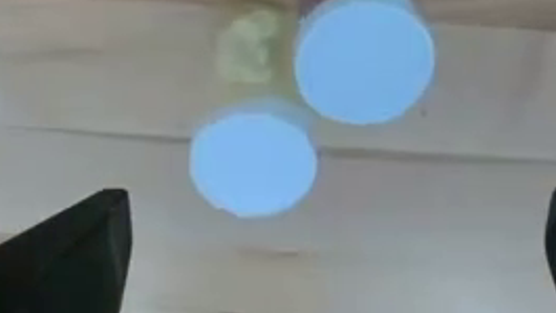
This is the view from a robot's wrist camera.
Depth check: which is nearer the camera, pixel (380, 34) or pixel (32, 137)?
pixel (380, 34)
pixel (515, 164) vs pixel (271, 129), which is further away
pixel (515, 164)
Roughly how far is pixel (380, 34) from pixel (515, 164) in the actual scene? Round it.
11 cm
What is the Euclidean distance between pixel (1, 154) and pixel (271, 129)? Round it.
11 cm
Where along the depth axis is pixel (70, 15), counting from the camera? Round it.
18 cm
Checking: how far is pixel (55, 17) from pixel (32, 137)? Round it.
4 cm
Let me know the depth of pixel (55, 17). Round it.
18 cm
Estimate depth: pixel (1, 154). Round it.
21 cm
